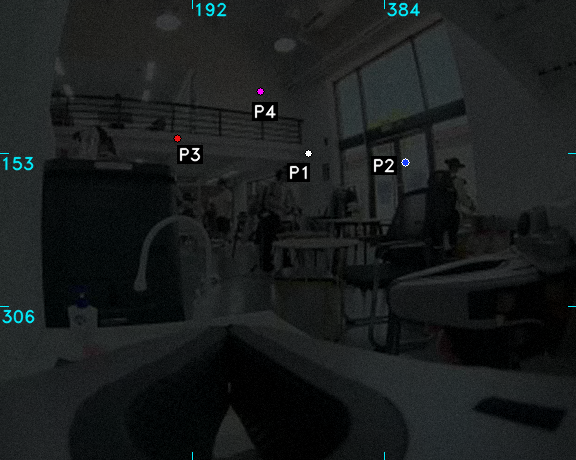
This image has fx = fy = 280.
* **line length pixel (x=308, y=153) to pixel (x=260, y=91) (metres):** 2.0
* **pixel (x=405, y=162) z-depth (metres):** 5.2
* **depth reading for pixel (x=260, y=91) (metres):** 6.3
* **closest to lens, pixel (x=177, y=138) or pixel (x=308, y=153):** pixel (x=177, y=138)
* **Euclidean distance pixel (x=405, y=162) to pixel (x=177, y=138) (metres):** 4.7
